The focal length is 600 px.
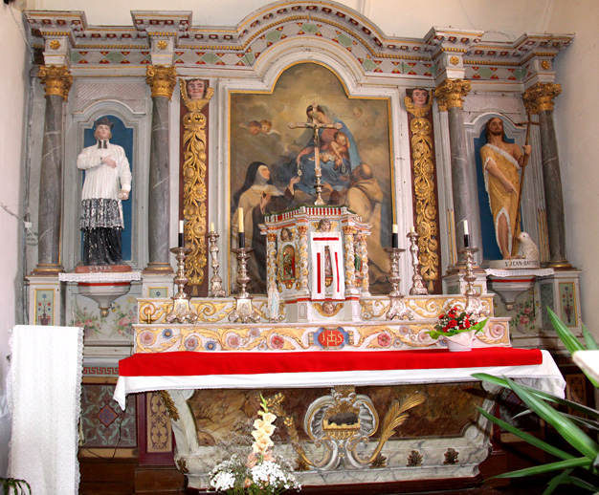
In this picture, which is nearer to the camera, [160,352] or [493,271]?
[160,352]

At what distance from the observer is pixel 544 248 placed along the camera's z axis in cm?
774

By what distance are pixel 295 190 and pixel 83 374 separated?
3.27m

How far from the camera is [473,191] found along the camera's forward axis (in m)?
7.79

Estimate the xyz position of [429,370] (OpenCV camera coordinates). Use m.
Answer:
(1.11, 1.06, 5.15)

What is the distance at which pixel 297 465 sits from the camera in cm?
560

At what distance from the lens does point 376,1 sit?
8211mm

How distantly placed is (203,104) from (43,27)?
6.61 ft

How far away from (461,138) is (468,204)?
2.82ft

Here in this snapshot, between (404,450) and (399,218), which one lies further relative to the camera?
(399,218)

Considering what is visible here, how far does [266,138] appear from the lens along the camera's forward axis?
755 cm

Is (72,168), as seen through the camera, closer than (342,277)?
No

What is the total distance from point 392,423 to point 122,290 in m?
3.32

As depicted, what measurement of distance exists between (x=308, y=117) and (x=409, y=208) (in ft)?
5.65

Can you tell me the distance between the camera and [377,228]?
7.55 meters

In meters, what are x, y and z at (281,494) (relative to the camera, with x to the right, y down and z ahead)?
(-0.16, 2.24, 5.42)

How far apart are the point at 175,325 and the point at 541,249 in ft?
15.9

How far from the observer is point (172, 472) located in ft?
20.9

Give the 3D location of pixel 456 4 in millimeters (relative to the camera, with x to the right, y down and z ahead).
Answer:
(2186, -3382, 8328)

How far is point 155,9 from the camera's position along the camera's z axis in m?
7.76

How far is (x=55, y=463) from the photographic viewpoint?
4863 mm
